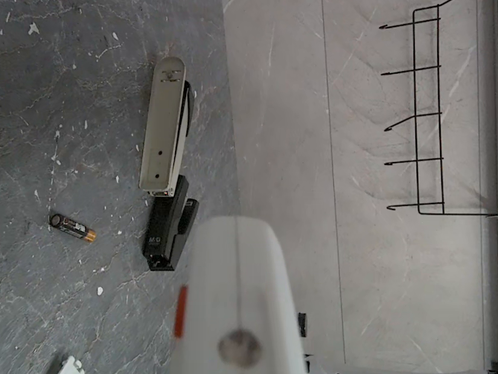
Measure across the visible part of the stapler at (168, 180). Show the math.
Real span: about 22.6 cm
Opposite edges: (163, 59), (172, 270)
Span in pixels = sqrt((172 - 163)^2 + (270 - 59)^2) = 211 px
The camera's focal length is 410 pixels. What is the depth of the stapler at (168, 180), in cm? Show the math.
Depth = focal length * real span / span in pixels = 410 * 22.6 / 211 = 43.9 cm
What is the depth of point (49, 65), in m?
0.308
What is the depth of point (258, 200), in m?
0.844
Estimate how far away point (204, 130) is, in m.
0.625
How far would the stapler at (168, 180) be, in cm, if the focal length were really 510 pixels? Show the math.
Depth = focal length * real span / span in pixels = 510 * 22.6 / 211 = 54.6 cm
